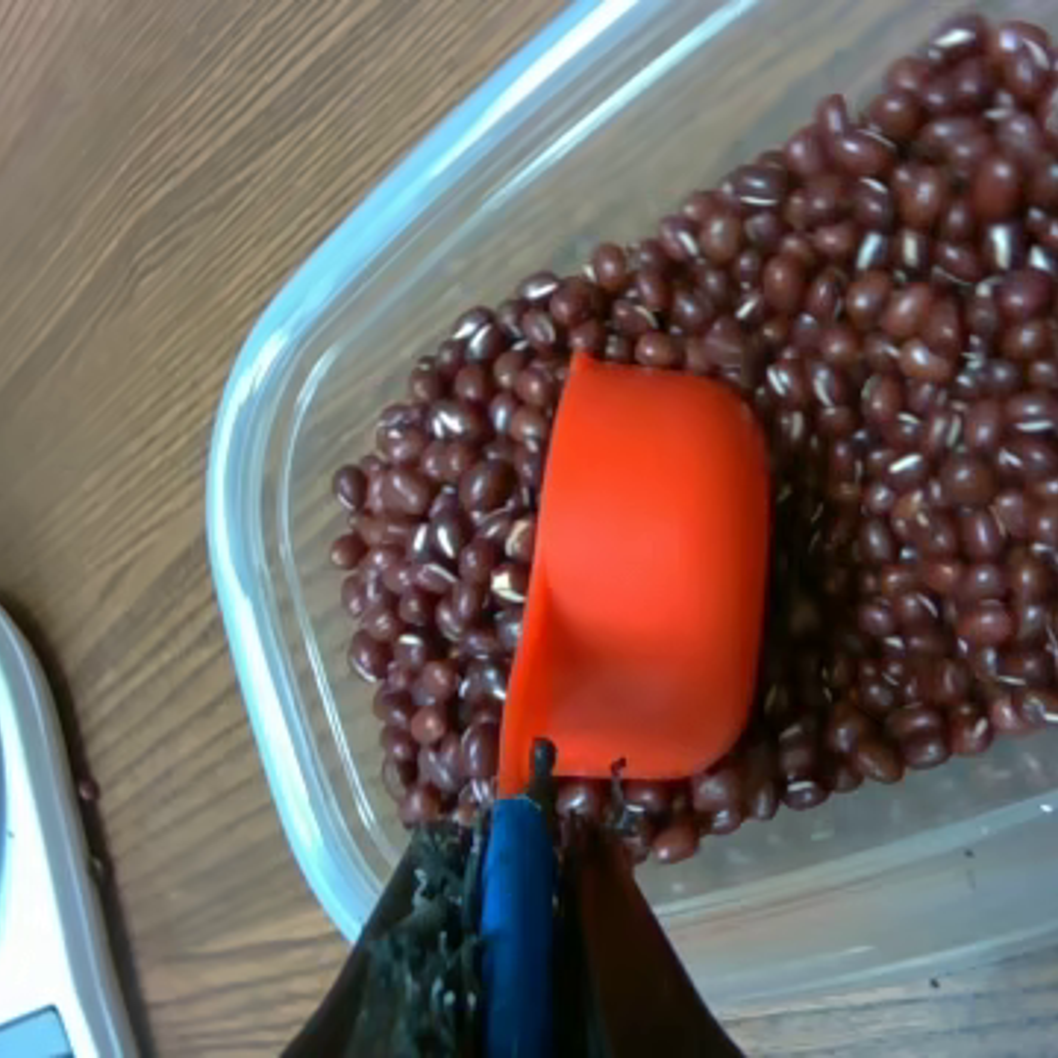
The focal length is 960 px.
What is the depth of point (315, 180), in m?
0.260
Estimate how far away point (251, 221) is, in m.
0.275
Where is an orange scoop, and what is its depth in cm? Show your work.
Location: (642, 645)
Endpoints: (618, 758), (684, 375)
Apparent span = √((684 - 618)² + (758 - 375)²) = 389 px
Real span ≈ 5.2 cm
Distance = focal length × real span / apparent span = 960 × 5.2 / 389 = 12.8 cm
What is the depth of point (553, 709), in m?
0.120
